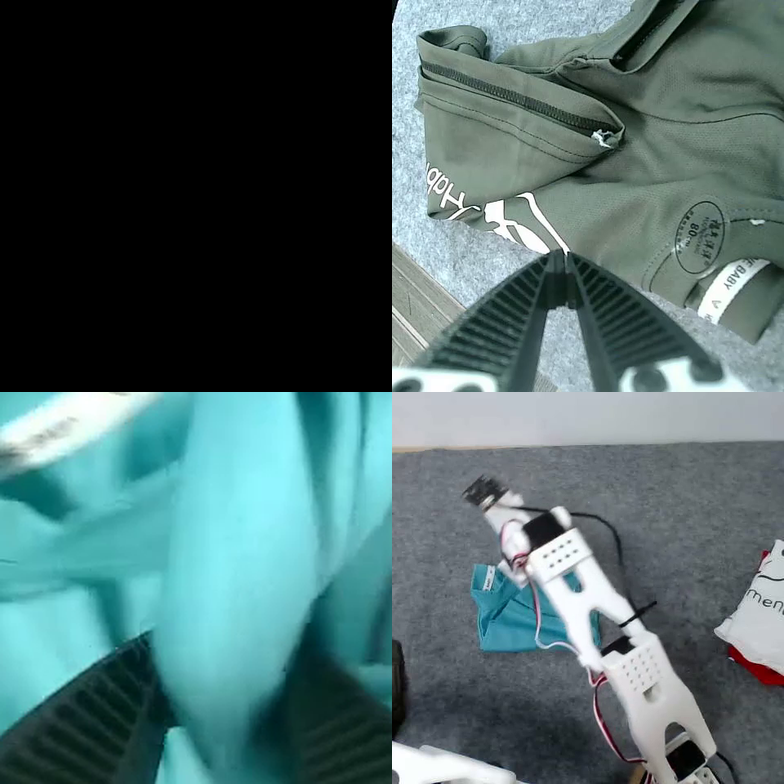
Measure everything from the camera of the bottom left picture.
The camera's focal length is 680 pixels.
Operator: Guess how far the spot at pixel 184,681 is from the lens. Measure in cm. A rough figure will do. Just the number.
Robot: 12
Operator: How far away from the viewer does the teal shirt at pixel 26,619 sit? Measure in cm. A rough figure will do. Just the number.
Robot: 16
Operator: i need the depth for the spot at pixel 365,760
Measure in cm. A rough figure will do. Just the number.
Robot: 9
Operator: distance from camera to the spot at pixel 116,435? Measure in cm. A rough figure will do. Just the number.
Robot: 16
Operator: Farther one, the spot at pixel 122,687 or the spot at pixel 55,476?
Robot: spot at pixel 55,476
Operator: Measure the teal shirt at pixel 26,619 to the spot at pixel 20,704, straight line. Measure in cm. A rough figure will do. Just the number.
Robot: 2
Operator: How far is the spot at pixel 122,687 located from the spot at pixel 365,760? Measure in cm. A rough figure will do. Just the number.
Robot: 4
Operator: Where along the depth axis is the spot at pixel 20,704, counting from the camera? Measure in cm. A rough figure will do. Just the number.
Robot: 17
